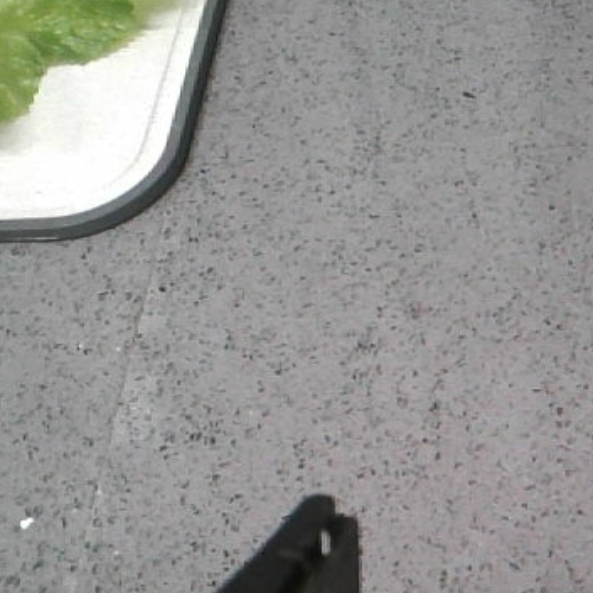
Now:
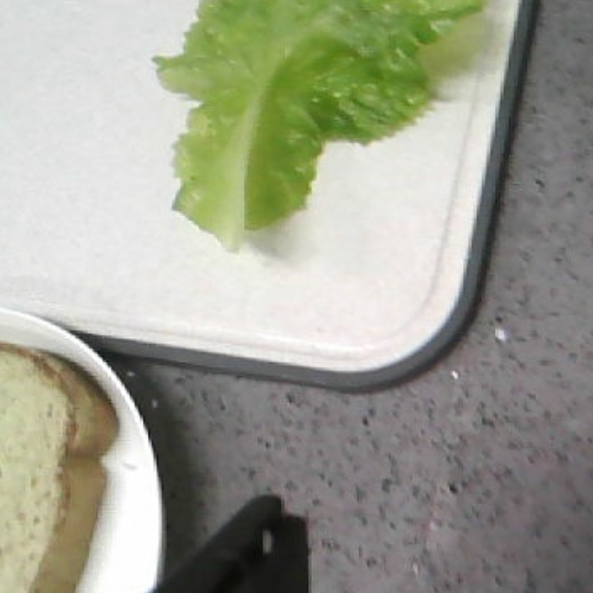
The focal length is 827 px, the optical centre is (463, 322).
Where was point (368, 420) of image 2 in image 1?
[85, 255]
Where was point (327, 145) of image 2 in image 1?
[50, 69]
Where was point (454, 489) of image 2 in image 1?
[162, 289]
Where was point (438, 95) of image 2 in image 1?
[147, 25]
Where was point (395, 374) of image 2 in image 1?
[107, 212]
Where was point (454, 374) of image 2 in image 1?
[163, 213]
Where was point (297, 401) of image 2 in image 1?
[21, 253]
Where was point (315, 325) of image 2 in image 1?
[35, 190]
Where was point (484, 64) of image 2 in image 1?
[187, 3]
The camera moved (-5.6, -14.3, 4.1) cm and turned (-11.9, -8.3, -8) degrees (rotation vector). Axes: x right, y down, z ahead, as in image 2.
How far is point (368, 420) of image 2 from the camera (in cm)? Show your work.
In image 1: (85, 255)
Lens distortion: small
Corrected for the turn = (85, 255) rotated by (11.9, 8.3, 8) degrees = (233, 41)
Shift in y = 41 - 420 = -379 px
Pixels from centre = 41 - 322 = -281 px
Depth = (focal length × move down - pixels from centre × move ahead) / shift = (827 × (-14.3) - (-281) × 4.1) / (-379) = (-11826.1 - (-1152.1)) / (-379) = -10674 / (-379) = 28.2 cm
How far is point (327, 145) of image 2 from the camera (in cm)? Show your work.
In image 1: (50, 69)
Lens distortion: small
Corrected for the turn = (50, 69) rotated by (11.9, 8.3, 8) degrees = (211, -163)
Shift in y = -163 - 145 = -308 px
Pixels from centre = -163 - 322 = -485 px
Depth = (focal length × move down - pixels from centre × move ahead) / shift = (827 × (-14.3) - (-485) × 4.1) / (-308) = (-11826.1 - (-1988.5)) / (-308) = -9837.6 / (-308) = 31.9 cm
